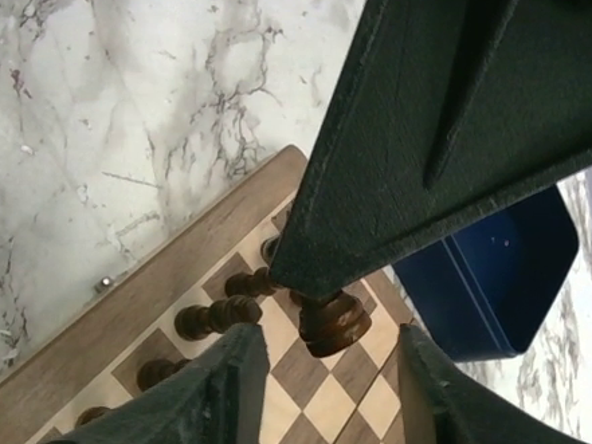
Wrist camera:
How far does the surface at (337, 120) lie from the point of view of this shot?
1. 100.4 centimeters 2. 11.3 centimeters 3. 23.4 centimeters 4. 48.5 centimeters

2. 11.3 centimeters

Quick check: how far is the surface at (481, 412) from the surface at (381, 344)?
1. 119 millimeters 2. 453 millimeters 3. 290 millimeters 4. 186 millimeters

3. 290 millimeters

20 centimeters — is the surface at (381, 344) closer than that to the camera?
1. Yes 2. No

2. No

